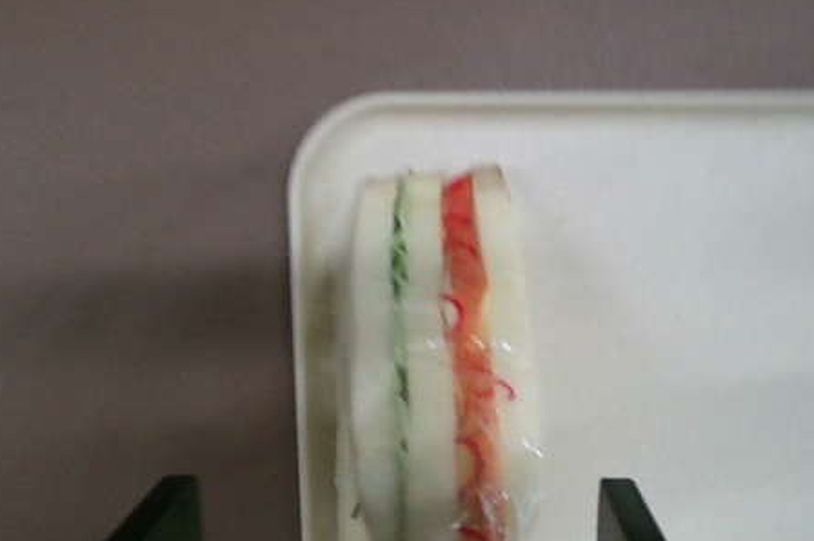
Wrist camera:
Relative to the gripper's current aim, how far over and up or down is the tray at column 780, row 313?
A: right by 13.0 centimeters, up by 1.9 centimeters
B: left by 13.0 centimeters, up by 1.9 centimeters

A

In this image, how far are the gripper's fingertips from the sandwich at column 436, row 436?

1.7 centimeters.

distance from camera to the tray at column 780, row 313?
A: 47.3 centimeters
B: 25.5 centimeters
C: 7.4 centimeters
D: 13.7 centimeters

B

